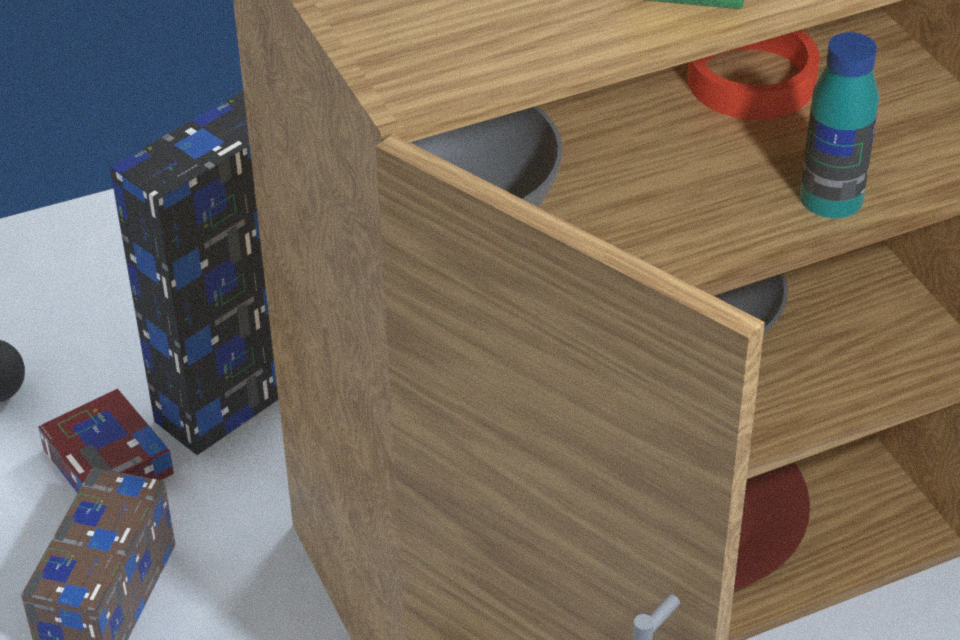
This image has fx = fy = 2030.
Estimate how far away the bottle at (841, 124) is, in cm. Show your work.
Actual span ≈ 4.1 cm
Opposite edges: (809, 120), (874, 129)
Apparent span = sqrt((874 - 809)^2 + (129 - 120)^2) = 66 px
Distance = focal length * actual span / apparent span = 2030 * 4.1 / 66 = 126.1 cm
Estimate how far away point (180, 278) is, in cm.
159.8
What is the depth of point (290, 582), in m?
1.626
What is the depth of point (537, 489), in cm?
116.8
